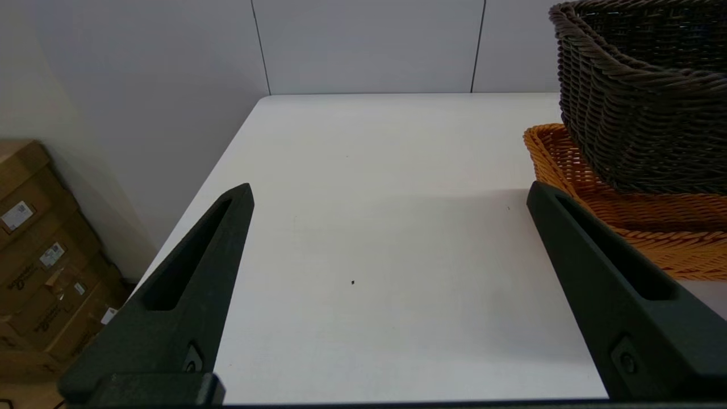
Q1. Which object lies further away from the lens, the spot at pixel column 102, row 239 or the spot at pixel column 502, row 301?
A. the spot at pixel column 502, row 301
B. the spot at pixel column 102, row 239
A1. B

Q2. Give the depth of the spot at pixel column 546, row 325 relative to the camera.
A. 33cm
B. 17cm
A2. A

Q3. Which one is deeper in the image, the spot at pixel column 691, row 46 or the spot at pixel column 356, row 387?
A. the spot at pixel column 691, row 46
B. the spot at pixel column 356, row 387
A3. A

